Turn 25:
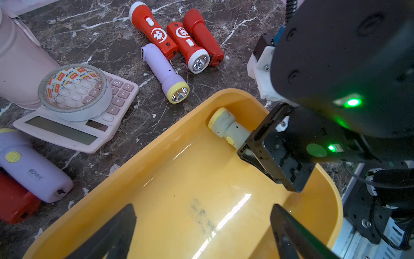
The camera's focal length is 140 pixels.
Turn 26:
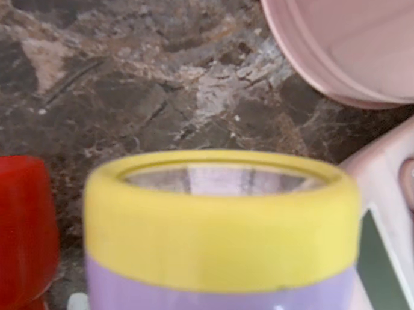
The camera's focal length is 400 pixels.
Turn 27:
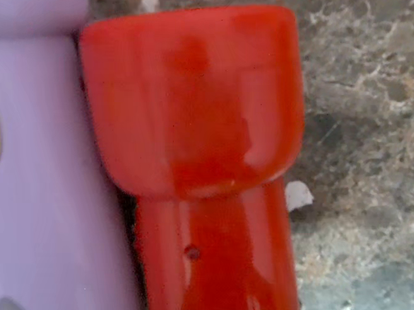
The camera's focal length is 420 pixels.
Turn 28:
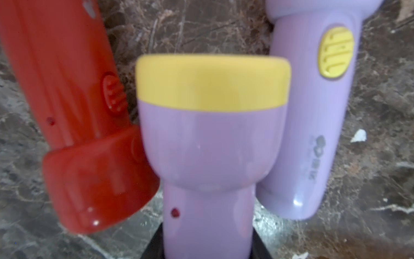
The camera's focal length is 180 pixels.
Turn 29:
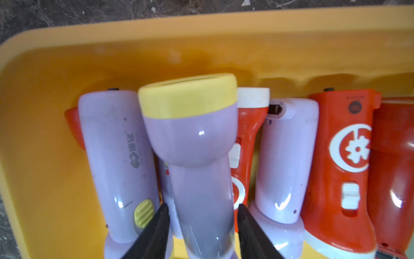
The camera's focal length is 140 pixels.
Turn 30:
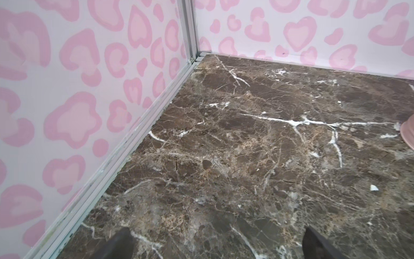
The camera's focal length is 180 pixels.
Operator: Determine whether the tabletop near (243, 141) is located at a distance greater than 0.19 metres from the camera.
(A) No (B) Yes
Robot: (B)
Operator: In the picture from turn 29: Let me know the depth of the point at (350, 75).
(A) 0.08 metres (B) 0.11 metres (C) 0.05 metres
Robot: (B)
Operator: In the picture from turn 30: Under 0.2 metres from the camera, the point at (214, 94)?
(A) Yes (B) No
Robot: (B)
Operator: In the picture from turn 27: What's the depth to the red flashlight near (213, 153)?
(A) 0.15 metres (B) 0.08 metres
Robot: (B)
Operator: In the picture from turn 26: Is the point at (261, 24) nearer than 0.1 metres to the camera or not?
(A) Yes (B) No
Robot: (B)
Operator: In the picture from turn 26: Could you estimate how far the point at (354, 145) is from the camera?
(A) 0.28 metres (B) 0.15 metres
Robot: (B)
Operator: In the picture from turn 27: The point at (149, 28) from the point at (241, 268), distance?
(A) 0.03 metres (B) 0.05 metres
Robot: (B)
